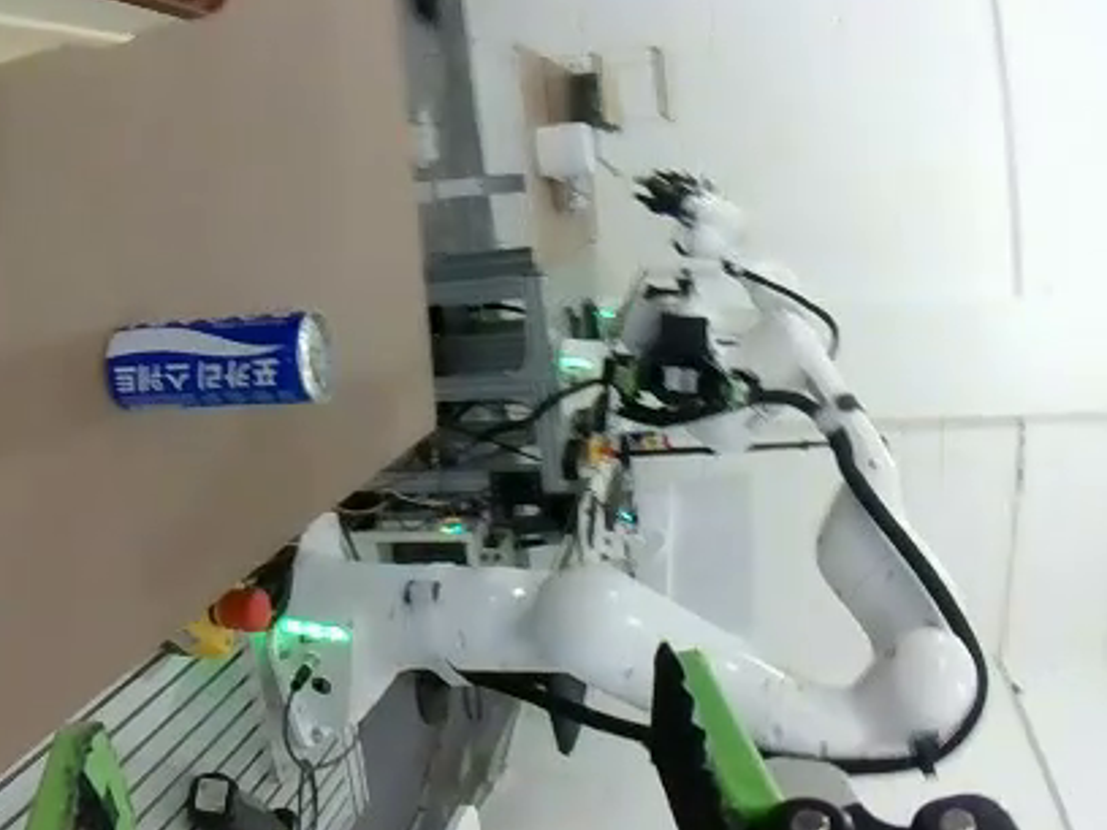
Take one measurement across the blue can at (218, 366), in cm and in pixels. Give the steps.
Real size ≈ 4.9 cm
Edges: (216, 318), (220, 405)
Size in pixels = √((220 - 216)² + (405 - 318)²) = 87 px
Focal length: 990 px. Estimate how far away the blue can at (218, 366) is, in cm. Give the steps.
Distance = focal length · real size / size in pixels = 990 · 4.9 / 87 = 55.8 cm
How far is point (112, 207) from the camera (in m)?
0.569
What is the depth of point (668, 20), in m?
3.856
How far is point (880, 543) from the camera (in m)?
0.929
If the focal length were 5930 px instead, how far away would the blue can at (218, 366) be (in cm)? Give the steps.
Distance = focal length · real size / size in pixels = 5930 · 4.9 / 87 = 334.0 cm
